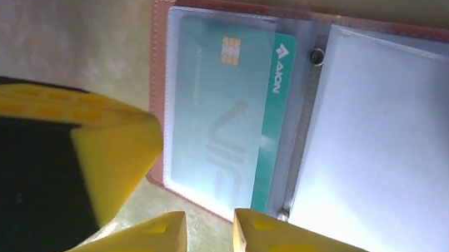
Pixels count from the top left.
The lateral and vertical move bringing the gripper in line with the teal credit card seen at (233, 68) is 1.0 cm right and 2.7 cm up.
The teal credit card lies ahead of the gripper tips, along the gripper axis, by 5.7 cm.
